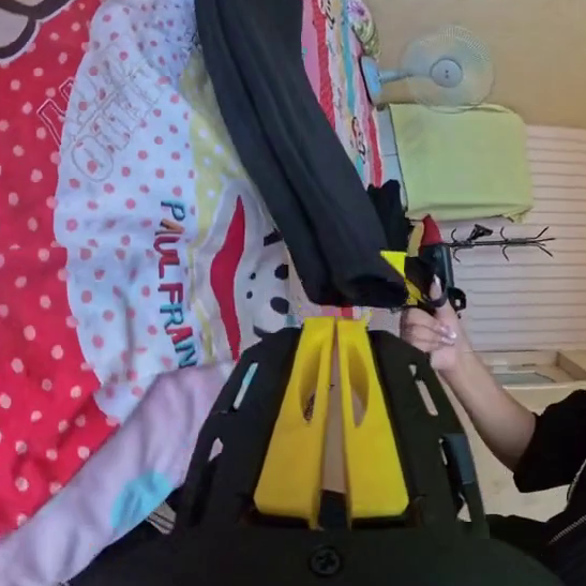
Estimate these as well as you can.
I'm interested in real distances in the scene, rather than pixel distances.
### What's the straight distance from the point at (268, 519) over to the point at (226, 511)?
About 0.010 meters

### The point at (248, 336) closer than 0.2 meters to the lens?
No

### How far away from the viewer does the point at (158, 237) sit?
About 0.262 meters

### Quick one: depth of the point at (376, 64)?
About 1.232 meters

